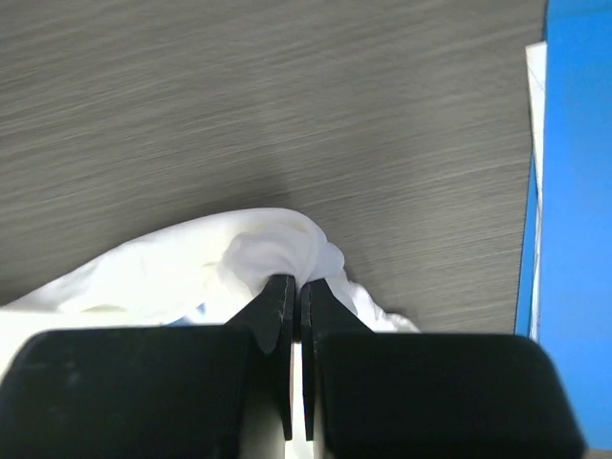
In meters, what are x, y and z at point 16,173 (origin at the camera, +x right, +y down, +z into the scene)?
(-0.245, -0.047, 0.312)

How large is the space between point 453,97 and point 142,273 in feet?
0.900

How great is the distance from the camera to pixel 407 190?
28.3 centimetres

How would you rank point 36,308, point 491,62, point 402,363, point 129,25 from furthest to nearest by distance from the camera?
point 36,308
point 129,25
point 491,62
point 402,363

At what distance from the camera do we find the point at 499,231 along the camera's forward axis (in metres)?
0.280

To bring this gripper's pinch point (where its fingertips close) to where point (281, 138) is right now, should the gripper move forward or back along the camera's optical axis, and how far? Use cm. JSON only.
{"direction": "forward", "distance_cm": 13.8}

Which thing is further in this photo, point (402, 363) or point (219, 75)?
point (219, 75)

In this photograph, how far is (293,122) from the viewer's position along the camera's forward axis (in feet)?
0.935

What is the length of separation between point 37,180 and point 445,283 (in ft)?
1.128

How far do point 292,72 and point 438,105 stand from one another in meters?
0.111

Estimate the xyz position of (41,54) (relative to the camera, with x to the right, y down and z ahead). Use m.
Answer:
(-0.213, -0.140, 0.298)

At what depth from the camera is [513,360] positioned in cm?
3.3

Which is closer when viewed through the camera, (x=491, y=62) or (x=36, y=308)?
(x=491, y=62)

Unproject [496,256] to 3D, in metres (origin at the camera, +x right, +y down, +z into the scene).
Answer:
(0.144, 0.021, 0.283)

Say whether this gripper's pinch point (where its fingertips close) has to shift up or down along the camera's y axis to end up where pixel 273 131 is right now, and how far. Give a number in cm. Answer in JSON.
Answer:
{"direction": "up", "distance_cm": 9.3}

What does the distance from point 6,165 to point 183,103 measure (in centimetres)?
16.5

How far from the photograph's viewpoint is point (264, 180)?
0.960 ft

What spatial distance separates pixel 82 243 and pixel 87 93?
12.3 centimetres

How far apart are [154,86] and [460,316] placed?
30.0 cm

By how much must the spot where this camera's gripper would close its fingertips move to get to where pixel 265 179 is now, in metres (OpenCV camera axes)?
(-0.030, -0.057, 0.143)

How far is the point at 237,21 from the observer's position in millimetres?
280

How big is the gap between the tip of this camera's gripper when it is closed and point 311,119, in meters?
0.168

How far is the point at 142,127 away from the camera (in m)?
0.297

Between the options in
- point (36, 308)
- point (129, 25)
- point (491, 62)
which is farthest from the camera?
point (36, 308)

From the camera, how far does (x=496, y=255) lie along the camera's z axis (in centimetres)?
28.3

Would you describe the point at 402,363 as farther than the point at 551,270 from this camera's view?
No

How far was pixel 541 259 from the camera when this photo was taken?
0.276 meters
